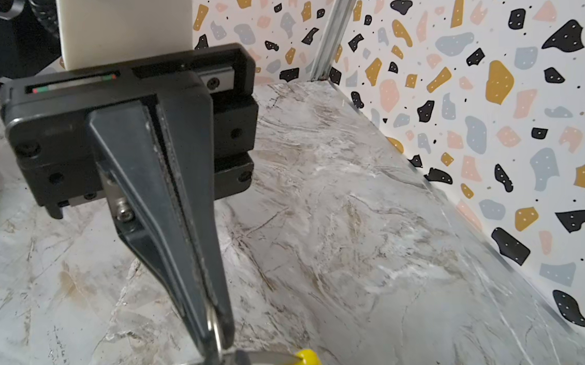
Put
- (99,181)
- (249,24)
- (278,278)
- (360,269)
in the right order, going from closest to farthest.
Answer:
(99,181) < (278,278) < (360,269) < (249,24)

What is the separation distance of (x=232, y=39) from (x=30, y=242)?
55.9cm

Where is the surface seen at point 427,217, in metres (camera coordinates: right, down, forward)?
(0.214, 0.054, 0.632)

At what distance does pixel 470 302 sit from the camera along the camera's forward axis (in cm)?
53.5

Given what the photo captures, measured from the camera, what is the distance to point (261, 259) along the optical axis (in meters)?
0.467

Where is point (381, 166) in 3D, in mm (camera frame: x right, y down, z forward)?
(159, -30, 699)

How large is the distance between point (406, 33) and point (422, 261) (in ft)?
1.377

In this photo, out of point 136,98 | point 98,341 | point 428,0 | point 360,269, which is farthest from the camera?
point 428,0

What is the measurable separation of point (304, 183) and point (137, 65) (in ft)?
1.568

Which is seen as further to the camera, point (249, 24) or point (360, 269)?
point (249, 24)

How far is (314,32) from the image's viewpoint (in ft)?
2.781

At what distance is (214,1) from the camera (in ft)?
2.229

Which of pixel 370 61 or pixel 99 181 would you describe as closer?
pixel 99 181

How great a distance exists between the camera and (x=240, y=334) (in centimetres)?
39.0

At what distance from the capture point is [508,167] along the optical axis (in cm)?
62.5

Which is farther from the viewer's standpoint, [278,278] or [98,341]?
[278,278]

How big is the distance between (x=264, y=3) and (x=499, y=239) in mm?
601

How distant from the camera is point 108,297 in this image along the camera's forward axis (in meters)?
0.365

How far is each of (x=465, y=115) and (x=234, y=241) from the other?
17.97 inches

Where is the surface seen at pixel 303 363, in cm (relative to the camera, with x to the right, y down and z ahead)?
(0.2, 4.6, 9.9)

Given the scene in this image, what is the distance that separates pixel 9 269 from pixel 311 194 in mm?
429

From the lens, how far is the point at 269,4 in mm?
744

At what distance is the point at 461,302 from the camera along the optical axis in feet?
1.737
